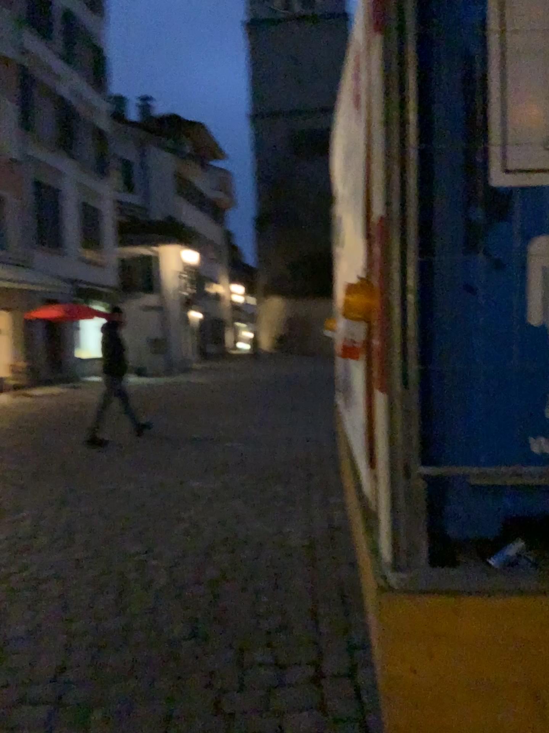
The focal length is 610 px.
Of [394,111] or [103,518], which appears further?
[103,518]

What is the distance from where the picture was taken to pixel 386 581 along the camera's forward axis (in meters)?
1.73

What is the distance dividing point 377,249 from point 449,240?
21 cm

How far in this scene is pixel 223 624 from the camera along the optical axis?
2.59 metres

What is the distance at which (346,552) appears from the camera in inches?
126

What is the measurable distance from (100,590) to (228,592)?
2.23ft

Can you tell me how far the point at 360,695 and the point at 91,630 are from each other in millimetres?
1251

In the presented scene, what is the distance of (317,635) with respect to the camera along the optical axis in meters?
2.43

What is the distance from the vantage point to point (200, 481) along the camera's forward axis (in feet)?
16.3

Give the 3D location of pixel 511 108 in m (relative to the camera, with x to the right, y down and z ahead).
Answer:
(0.68, -0.71, 1.73)

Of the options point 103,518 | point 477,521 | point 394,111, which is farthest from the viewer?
point 103,518

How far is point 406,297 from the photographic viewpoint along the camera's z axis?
1.74 m

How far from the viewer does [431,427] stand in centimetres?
179

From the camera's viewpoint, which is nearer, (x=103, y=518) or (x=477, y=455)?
(x=477, y=455)

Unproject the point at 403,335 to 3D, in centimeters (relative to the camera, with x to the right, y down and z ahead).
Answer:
(37, -7, 175)

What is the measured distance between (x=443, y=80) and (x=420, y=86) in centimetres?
7

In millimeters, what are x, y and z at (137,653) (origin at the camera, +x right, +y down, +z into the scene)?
(-546, 1180, 2449)

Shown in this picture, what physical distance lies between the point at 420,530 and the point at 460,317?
2.03ft

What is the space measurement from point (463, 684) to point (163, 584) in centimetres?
177

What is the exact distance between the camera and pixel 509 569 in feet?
5.71

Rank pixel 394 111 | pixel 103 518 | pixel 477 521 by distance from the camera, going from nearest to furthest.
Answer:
pixel 394 111 → pixel 477 521 → pixel 103 518

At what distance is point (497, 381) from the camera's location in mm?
1772
